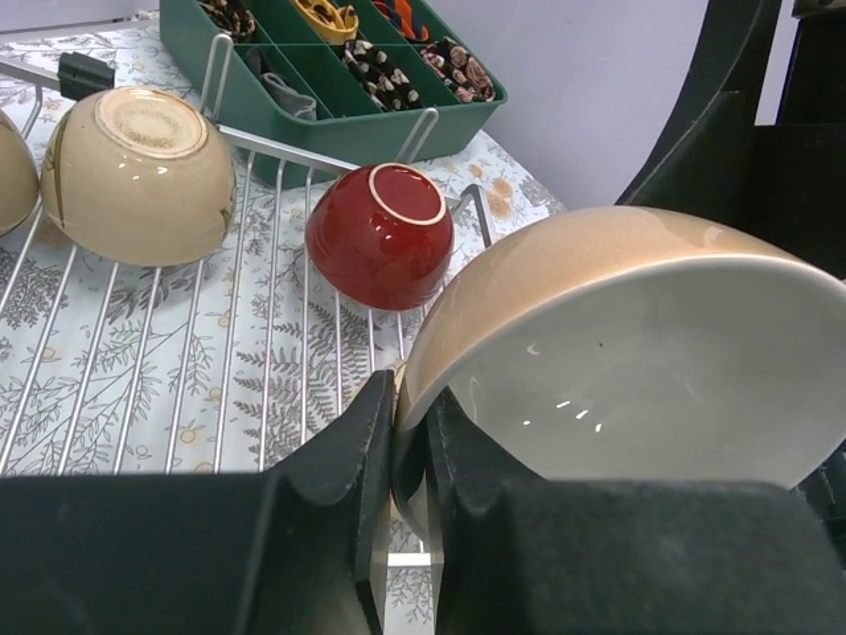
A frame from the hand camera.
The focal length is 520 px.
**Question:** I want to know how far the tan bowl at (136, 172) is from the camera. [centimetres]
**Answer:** 28.5

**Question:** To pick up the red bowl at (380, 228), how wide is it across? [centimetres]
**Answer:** 10.5

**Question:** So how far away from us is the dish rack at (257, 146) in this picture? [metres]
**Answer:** 0.390

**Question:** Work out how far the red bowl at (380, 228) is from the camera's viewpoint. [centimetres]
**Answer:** 34.9

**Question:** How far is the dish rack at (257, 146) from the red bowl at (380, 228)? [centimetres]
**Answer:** 12.5

